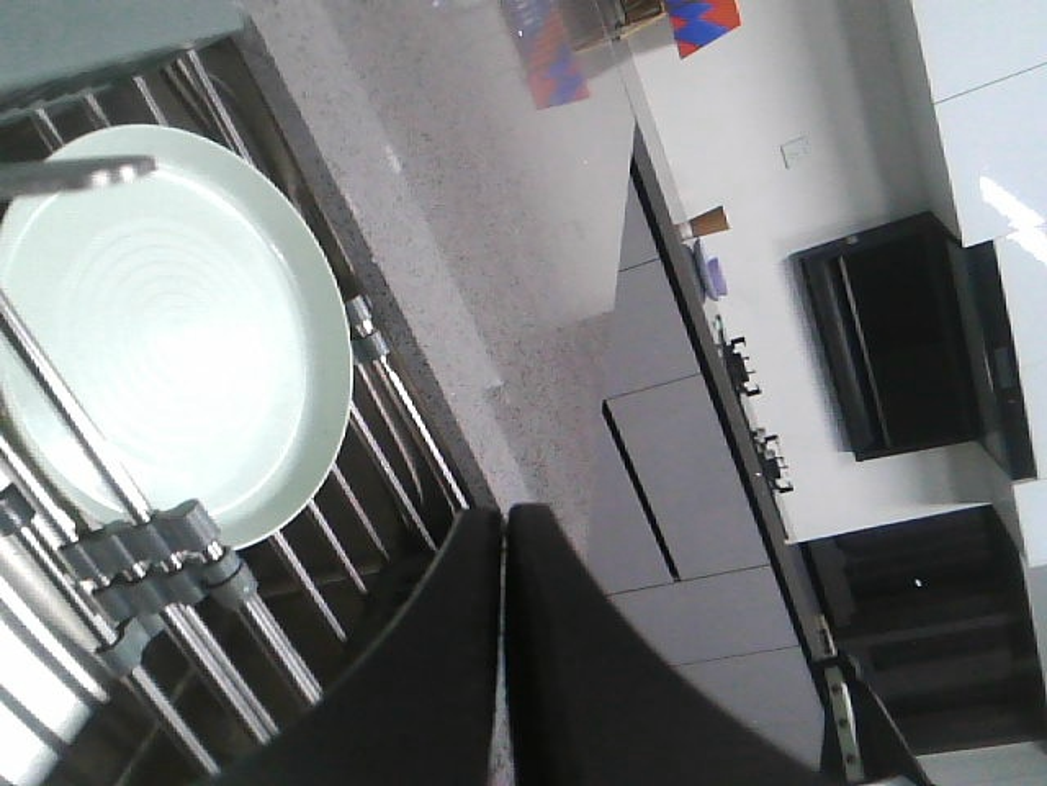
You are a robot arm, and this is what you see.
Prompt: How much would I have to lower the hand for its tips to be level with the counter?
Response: ~153 millimeters

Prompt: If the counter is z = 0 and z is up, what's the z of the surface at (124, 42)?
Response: ~0 millimeters

